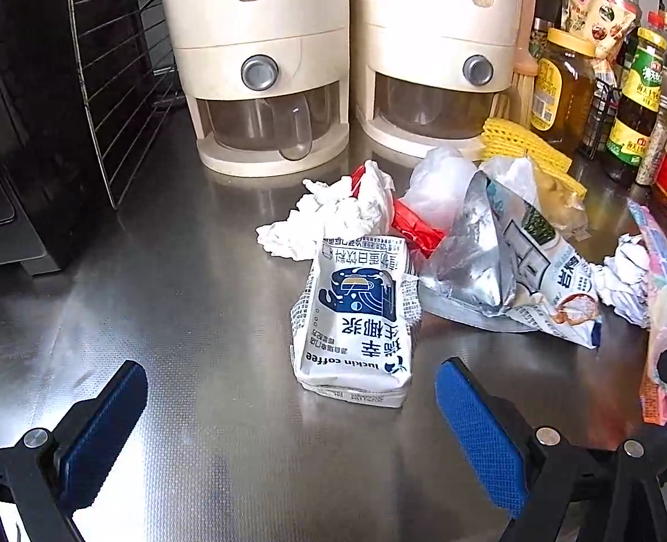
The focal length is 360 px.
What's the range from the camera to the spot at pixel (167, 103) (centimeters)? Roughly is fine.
42

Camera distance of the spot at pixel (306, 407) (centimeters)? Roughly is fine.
16

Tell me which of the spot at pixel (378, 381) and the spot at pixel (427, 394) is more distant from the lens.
spot at pixel (427, 394)

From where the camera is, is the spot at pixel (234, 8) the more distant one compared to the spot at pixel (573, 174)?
No.

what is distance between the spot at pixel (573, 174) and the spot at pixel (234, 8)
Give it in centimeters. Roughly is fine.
35

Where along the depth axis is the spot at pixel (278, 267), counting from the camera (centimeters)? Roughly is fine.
22

